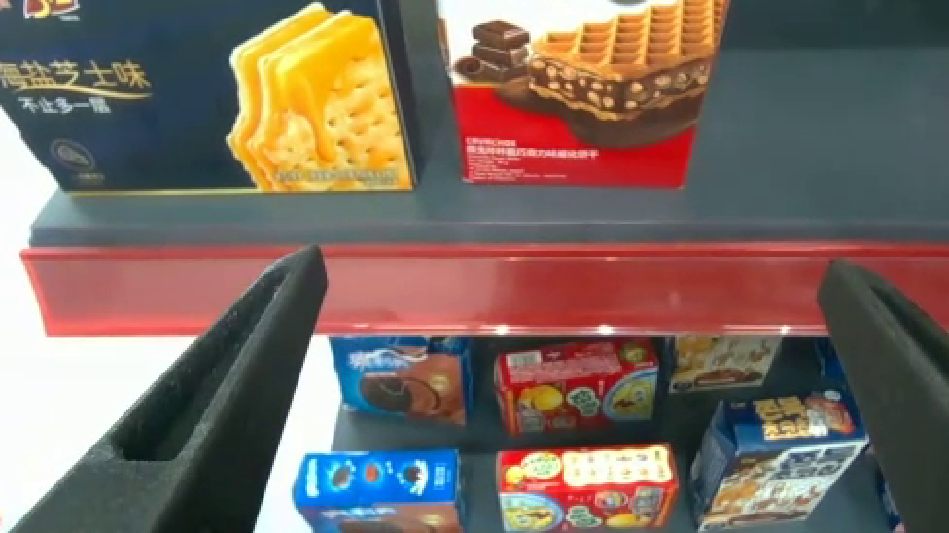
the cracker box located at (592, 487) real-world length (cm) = 13.3
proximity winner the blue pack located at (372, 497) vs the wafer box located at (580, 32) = wafer box
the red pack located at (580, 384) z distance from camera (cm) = 53.9
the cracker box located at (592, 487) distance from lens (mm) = 476
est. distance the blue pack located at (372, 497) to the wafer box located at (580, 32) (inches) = 14.9
